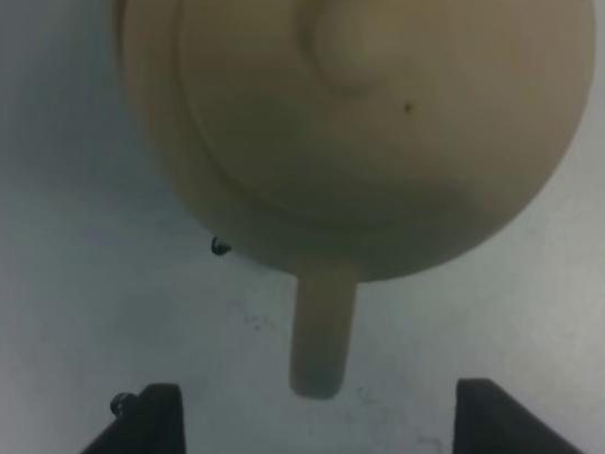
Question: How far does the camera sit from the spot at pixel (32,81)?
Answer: Approximately 22.9 centimetres.

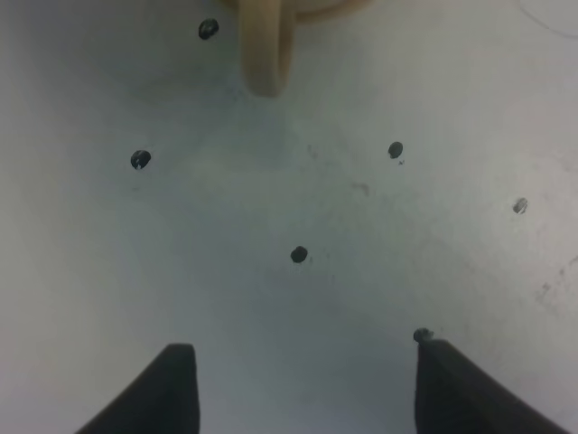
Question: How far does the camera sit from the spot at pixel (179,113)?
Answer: Approximately 21.1 centimetres.

